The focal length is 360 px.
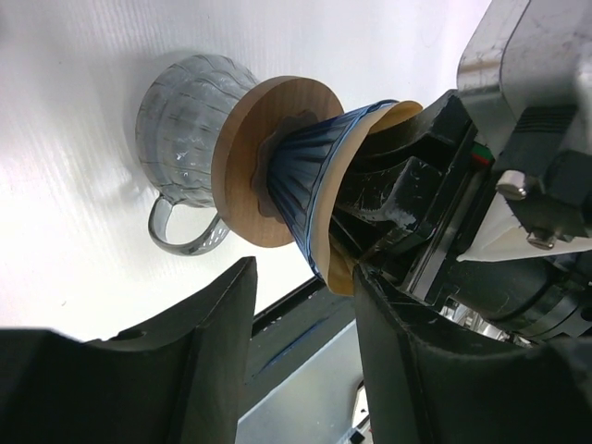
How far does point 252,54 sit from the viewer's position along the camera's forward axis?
28.3 centimetres

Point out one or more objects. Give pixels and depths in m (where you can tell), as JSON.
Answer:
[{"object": "wooden ring", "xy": [242, 170]}, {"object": "glass jug", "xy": [186, 103]}, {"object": "blue ribbed dripper", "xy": [310, 162], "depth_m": 0.158}]

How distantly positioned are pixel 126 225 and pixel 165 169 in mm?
52

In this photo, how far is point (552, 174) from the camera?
0.068 metres

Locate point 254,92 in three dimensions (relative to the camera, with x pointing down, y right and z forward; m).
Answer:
(-0.065, -0.023, 0.180)

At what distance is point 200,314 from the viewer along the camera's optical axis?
0.286 ft

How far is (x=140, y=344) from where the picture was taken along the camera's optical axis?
0.062 metres

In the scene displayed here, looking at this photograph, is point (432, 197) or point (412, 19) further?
point (412, 19)

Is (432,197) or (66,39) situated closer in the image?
(432,197)

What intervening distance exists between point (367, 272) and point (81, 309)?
0.231 meters

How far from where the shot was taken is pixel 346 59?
0.363 meters

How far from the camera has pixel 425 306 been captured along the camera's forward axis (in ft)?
0.310

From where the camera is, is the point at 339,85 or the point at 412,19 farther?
the point at 412,19

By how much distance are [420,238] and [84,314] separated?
0.831ft

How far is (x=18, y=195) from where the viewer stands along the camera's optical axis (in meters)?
0.206

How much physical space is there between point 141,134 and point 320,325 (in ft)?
1.235

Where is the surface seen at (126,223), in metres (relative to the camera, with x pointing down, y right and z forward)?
(0.001, -0.126, 0.260)

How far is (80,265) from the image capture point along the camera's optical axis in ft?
0.811
